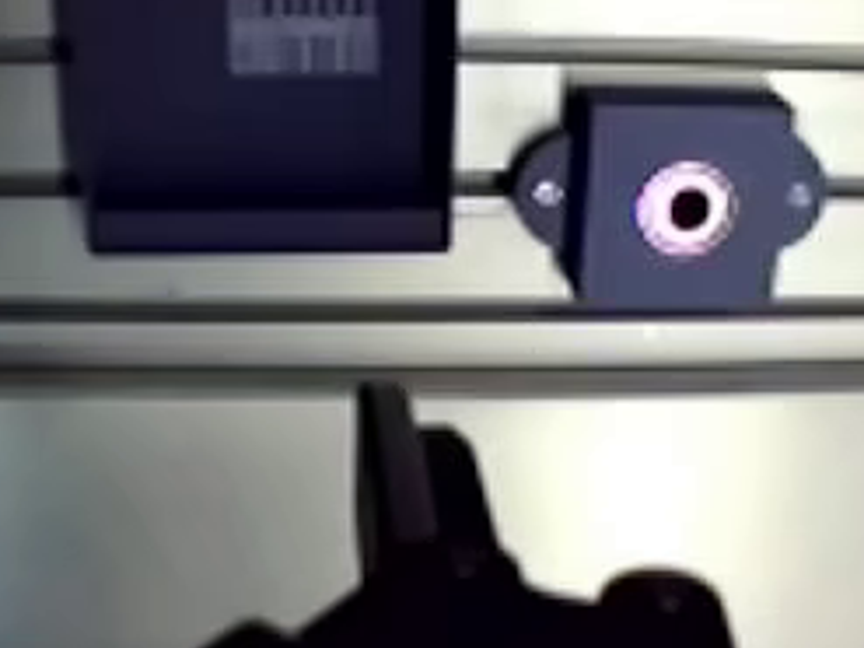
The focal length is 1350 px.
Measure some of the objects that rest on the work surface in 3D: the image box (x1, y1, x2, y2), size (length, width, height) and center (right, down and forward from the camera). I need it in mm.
black square mounting block: [511, 88, 826, 312], [116, 79, 22], [87, -45, 475] mm

